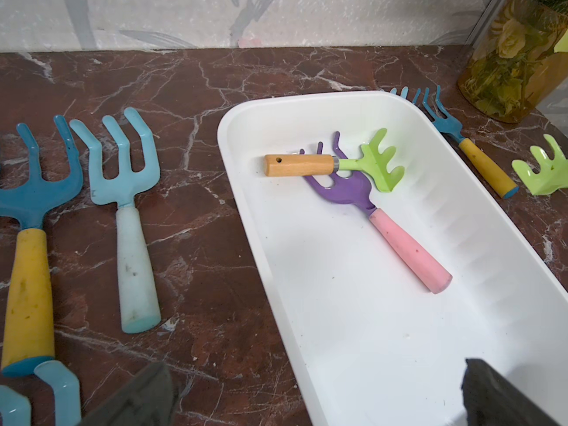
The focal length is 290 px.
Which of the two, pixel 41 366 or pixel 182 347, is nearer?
pixel 41 366

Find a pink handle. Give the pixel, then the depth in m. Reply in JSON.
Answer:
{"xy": [406, 243], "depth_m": 0.296}

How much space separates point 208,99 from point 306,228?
8.44 inches

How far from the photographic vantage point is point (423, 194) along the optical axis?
346mm

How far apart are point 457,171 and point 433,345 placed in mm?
173

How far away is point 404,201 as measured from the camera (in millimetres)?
355

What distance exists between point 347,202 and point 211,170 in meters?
0.15

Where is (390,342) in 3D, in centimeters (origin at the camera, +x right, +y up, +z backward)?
(9.9, -11.1, -26.1)

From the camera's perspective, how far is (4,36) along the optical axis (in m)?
0.40

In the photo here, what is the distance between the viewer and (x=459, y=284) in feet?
1.00

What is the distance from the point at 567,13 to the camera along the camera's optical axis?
35.7 cm

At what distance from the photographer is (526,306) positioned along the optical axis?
0.857 ft

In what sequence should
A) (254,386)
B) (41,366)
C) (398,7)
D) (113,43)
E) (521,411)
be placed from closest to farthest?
1. (521,411)
2. (41,366)
3. (254,386)
4. (113,43)
5. (398,7)

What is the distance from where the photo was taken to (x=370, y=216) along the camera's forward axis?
0.32 meters

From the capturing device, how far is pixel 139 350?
23.7 cm

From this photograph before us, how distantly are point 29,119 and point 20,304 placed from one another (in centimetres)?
20.6

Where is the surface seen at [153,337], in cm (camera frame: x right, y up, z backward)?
(-9.9, -9.0, -24.2)

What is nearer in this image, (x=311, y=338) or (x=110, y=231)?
(x=311, y=338)
